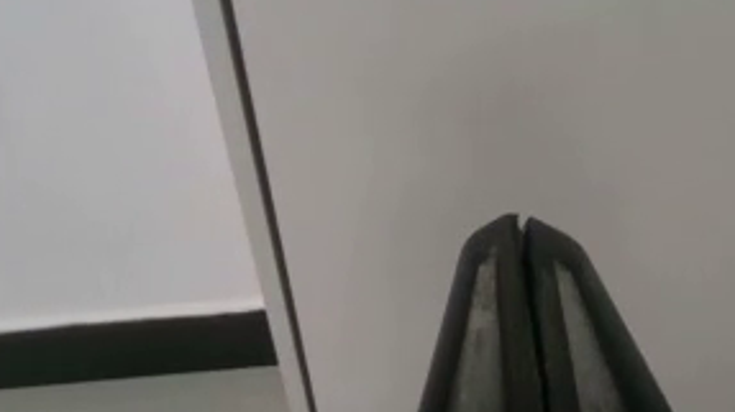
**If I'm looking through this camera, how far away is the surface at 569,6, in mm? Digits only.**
303

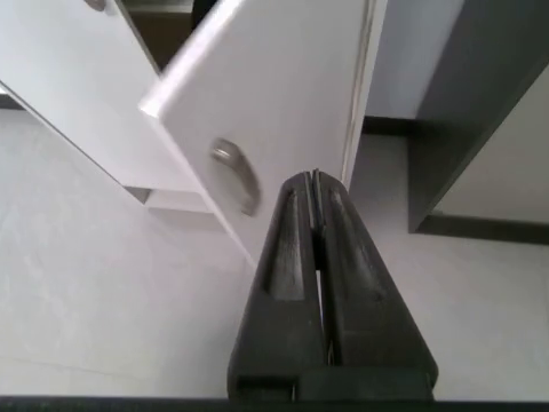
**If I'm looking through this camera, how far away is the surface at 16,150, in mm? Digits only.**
1220

